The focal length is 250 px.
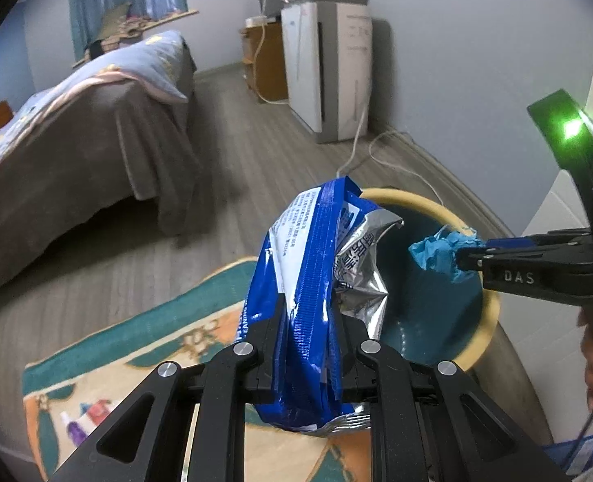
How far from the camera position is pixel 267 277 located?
0.432 feet

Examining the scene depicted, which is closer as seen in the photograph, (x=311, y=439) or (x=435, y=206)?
(x=311, y=439)

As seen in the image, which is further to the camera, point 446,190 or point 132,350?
point 446,190

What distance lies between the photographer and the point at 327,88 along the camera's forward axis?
0.779 m

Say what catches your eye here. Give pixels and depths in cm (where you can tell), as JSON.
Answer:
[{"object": "white appliance", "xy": [328, 63], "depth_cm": 70.3}, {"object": "bed", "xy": [84, 132]}]

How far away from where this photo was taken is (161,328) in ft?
0.804

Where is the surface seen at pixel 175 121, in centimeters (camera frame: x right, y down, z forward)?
(-39.2, -37.8, 67.4)

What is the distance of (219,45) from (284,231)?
312.9 centimetres

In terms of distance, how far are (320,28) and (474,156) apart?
62.5cm

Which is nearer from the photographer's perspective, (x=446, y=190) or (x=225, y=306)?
(x=225, y=306)

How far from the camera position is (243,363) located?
0.232ft

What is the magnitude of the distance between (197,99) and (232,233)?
1.548 metres

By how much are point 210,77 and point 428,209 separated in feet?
9.206

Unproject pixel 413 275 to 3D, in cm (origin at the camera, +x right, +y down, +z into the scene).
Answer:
(19.6, 5.9, 38.8)

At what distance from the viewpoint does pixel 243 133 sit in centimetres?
107.9

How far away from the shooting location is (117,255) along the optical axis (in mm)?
652

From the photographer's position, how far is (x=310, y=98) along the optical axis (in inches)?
33.35

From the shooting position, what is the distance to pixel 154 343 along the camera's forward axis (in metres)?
0.236
